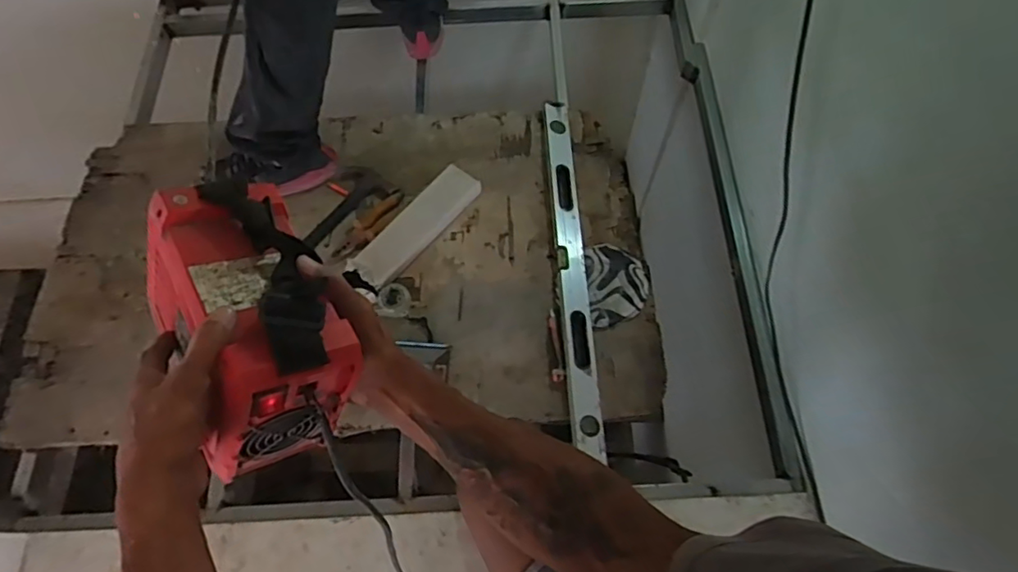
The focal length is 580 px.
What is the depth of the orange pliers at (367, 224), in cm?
118.9
